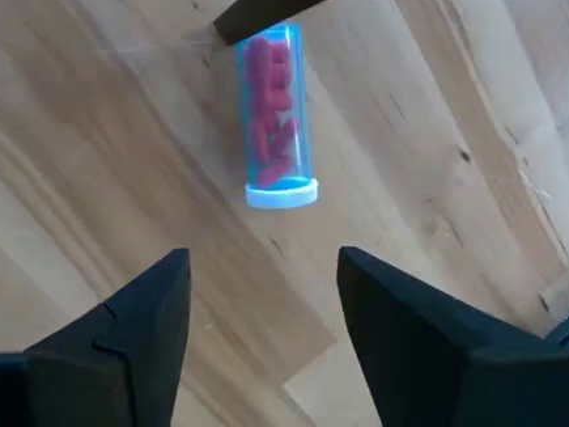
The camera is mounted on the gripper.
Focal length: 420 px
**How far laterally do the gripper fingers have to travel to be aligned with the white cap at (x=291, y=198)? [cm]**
1 centimetre to the right

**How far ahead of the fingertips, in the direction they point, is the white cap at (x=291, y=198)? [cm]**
5 centimetres

